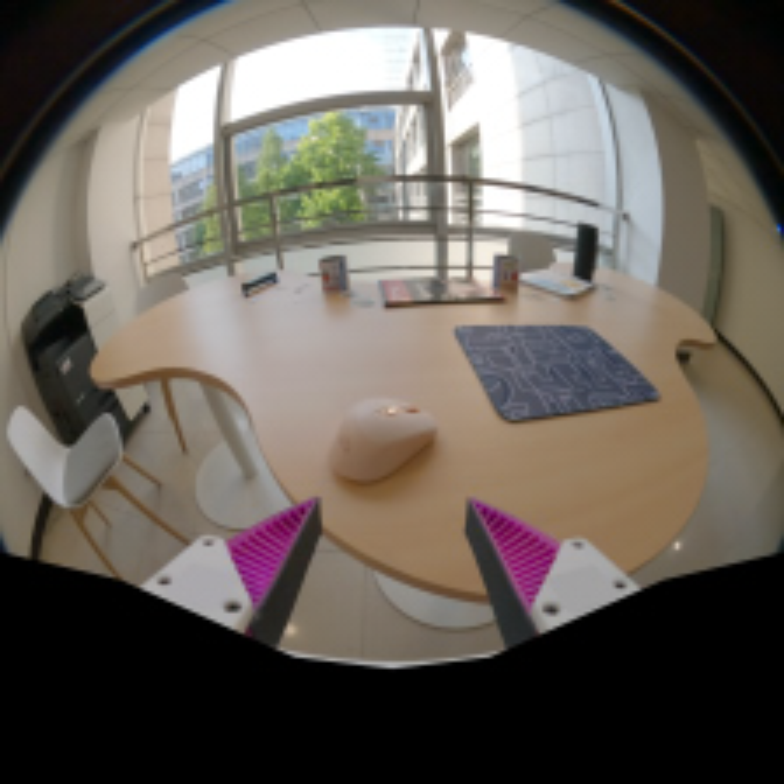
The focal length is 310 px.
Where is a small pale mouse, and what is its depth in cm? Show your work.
Location: (372, 435)
Opposite edges: (334, 470), (413, 407)
Span in pixels = √((413 − 334)² + (470 − 407)²) = 101 px
True span ≈ 9.5 cm
Distance = focal length × true span / span in pixels = 310 × 9.5 / 101 = 29.2 cm
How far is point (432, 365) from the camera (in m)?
0.426
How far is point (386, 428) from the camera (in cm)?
27.1
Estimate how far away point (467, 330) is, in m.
0.509
